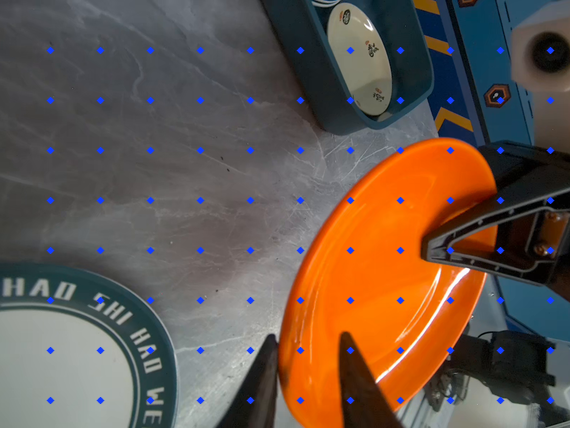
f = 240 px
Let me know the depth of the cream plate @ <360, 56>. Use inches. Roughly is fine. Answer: About 15 inches.
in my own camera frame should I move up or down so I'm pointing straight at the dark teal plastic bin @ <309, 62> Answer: Up.
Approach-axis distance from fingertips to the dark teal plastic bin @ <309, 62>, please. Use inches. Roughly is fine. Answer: About 10 inches.
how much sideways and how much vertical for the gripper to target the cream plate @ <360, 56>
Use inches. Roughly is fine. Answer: Right 3 inches, up 5 inches.
